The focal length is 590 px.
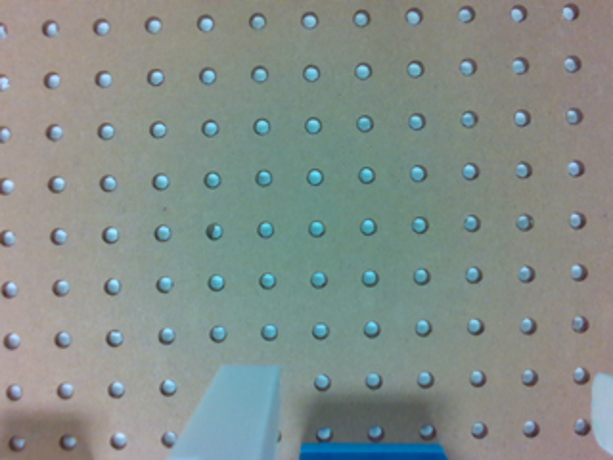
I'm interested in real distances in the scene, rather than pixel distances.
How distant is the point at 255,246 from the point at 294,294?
0.03 metres

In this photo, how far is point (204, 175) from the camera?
0.29 m

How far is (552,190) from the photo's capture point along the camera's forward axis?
29.0 cm

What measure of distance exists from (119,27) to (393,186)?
0.16 m

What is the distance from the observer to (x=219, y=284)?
293 mm

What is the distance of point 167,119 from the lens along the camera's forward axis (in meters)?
0.29

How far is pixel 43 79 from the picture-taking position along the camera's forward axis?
0.955 ft

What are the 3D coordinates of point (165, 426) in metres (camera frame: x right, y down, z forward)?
(-0.070, 0.098, 0.293)

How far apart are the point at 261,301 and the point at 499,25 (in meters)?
0.18

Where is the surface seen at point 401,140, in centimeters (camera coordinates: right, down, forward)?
(4.6, -4.3, 29.0)

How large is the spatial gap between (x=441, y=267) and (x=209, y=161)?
12.6cm

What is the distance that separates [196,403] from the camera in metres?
0.29

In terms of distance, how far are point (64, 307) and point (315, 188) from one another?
0.450 ft

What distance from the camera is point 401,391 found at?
29.2 centimetres

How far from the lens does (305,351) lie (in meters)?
0.29

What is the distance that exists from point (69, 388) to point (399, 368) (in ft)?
0.54

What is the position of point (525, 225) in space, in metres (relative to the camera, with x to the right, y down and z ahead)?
(0.107, -0.002, 0.291)

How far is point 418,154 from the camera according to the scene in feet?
0.95
